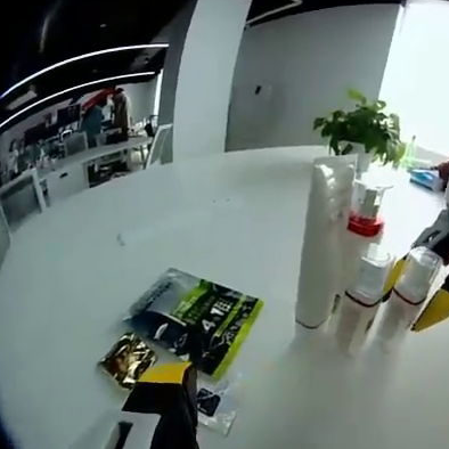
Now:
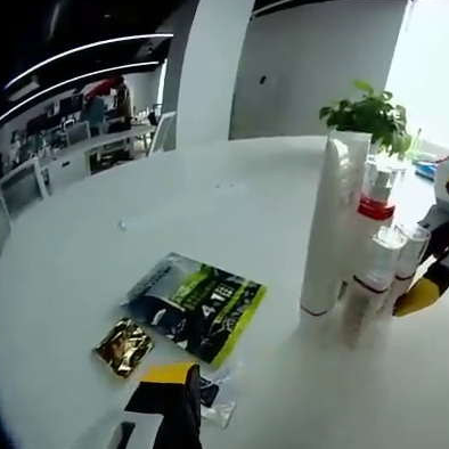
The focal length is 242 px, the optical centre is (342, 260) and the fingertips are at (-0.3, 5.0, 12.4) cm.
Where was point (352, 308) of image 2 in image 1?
[345, 321]
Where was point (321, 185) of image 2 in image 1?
[311, 204]
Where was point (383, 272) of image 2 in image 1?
[371, 288]
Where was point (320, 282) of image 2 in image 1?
[313, 296]
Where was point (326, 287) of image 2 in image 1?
[319, 301]
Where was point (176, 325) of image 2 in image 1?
[178, 339]
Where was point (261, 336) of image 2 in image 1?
[259, 349]
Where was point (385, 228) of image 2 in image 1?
[374, 245]
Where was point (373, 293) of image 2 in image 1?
[363, 307]
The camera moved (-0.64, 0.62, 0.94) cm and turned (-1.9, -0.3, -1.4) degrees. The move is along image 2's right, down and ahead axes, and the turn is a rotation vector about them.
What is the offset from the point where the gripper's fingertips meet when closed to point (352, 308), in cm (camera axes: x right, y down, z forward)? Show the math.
Match in image 1: (345, 321)
Lens distortion: small
Corrected for the turn = (345, 321) rotated by (1.9, 0.3, 1.4) degrees = (345, 313)
Shift in x = 345 - 352 = -7 px, too small to triangulate
Depth by eye ≈ 20.6 cm
Right of the camera = (x - centre x) * depth / focal length = (352 - 342) * 20.6 / 242 = 0.9 cm
Down from the camera = (y - centre y) * depth / focal length = (308 - 260) * 20.6 / 242 = 4.1 cm
From the fingertips = (right, down, depth) - fingertips = (0.9, 4.1, 20.6) - (-0.3, 5.0, 12.4) = (1.2, -0.9, 8.2) cm
Would closing now pinch that exact spot? no
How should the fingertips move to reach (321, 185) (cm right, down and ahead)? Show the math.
Match in image 1: (311, 204)
Lens distortion: too large to triangulate
Depth by eye ≈ 14.6 cm
Right of the camera ≈ -1.3 cm
Down from the camera ≈ -4.7 cm
From the fingertips = (right, down, depth) - fingertips = (-1.3, -4.7, 14.6) - (-0.3, 5.0, 12.4) = (-1.0, -9.7, 2.2) cm
Would closing now pinch that exact spot? no
